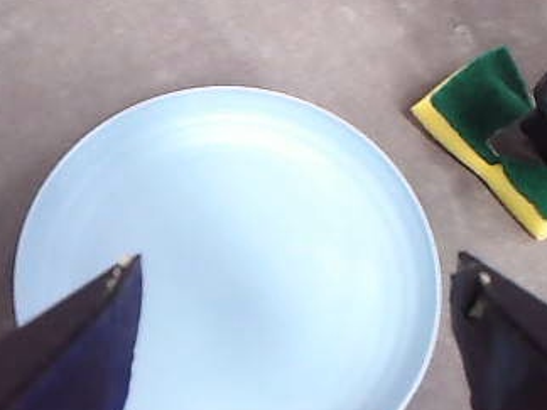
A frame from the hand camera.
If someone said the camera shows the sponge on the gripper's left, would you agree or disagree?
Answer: disagree
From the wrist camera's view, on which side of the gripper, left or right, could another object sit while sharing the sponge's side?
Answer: right
